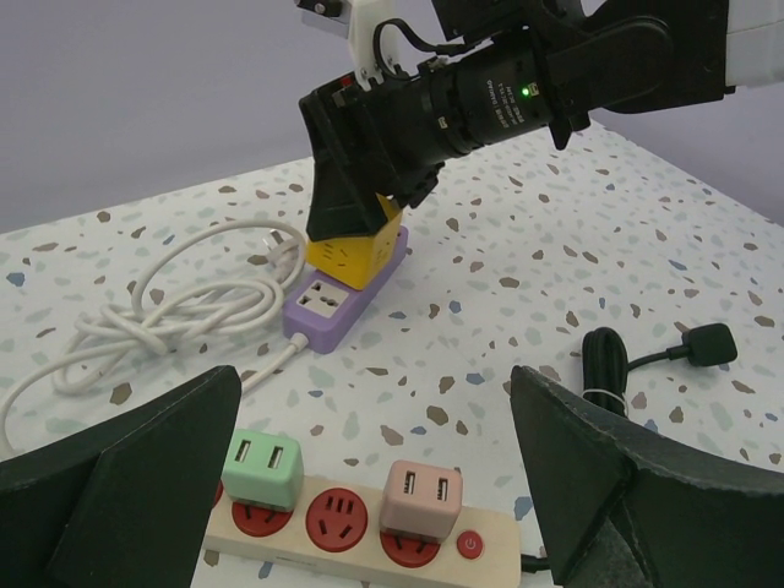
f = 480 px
Prompt: Let's figure out how wide the free red socket at (336, 520) is. Tell me briefly.
Response: About 1.4 inches, judging by the image.

Prompt: Is it the purple power strip at (325, 333) or the beige power strip at (365, 562) that's closer to the camera? Answer in a sentence.
Response: The beige power strip is nearer the lens.

Prompt: What's the range from the camera to the free red socket at (336, 520)? Tell me briefly.
Response: Close to 11.0 inches.

